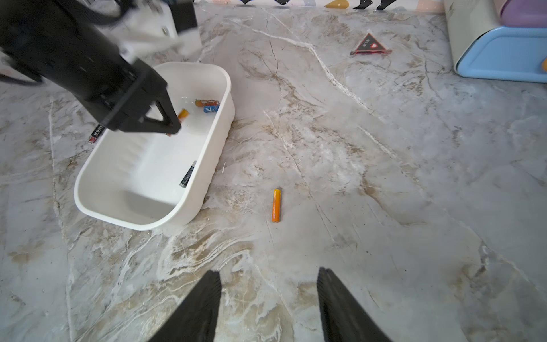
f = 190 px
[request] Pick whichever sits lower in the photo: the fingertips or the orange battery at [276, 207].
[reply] the fingertips
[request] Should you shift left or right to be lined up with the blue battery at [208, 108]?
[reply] left
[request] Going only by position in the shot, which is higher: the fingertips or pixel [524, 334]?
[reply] the fingertips
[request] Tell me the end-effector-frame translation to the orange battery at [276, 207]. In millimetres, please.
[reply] 8 to the right, 71 down, 149 forward
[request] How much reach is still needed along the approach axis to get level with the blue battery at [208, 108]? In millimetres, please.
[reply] 290
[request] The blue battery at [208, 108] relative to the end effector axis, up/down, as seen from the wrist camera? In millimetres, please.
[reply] 26 up
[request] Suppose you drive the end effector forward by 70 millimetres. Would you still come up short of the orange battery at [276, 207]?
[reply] yes
